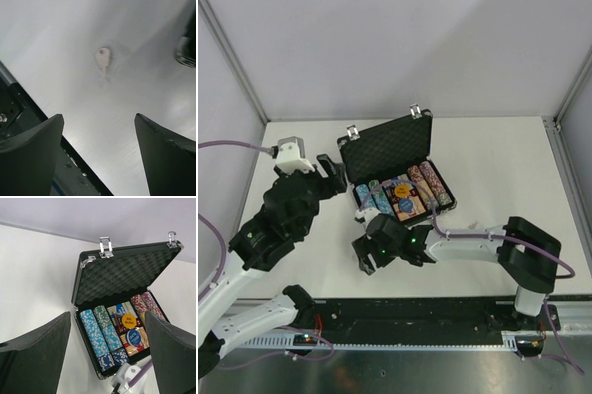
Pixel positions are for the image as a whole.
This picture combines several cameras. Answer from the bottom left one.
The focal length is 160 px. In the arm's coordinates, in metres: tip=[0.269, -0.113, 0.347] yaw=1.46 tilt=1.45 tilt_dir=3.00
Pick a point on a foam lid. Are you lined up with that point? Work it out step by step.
Foam lid: at (120, 275)
Where the gripper would land if lowered vertically: (73, 369)
Error right in the picture: about 0.090 m
Error up in the picture: about 0.222 m
Picture right, in the arm's axes = (cos(yaw), sin(yaw)) = (cos(1.46), sin(1.46)) = (0.111, 0.994)
Picture up, in the arm's axes = (-sin(yaw), cos(yaw)) = (-0.994, 0.111)
Move = error right * picture right + error up * picture up = 0.090 * (0.111, 0.994) + 0.222 * (-0.994, 0.111) = (-0.211, 0.114) m
Goal = tip + move = (0.269, -0.113) + (-0.211, 0.114) = (0.058, 0.001) m
Length of the move = sqrt((-0.211)^2 + 0.114^2) = 0.240 m
Lined up (within 0.02 m)? 0.240 >= 0.02, so no
